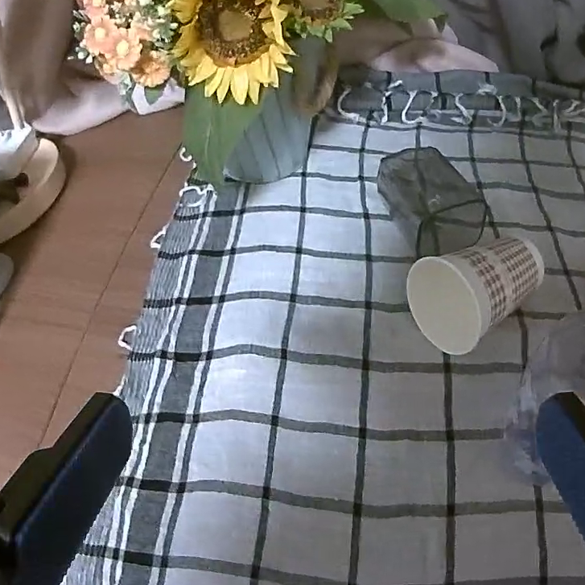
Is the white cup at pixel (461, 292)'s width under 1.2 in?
Nope

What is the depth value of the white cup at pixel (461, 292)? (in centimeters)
Looking through the camera, the white cup at pixel (461, 292) is about 32 cm away.

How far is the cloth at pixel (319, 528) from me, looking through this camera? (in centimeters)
In this image, the depth of the cloth at pixel (319, 528) is roughly 28 cm.

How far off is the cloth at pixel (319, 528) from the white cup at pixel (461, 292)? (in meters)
The distance separating the white cup at pixel (461, 292) and the cloth at pixel (319, 528) is roughly 0.18 m.

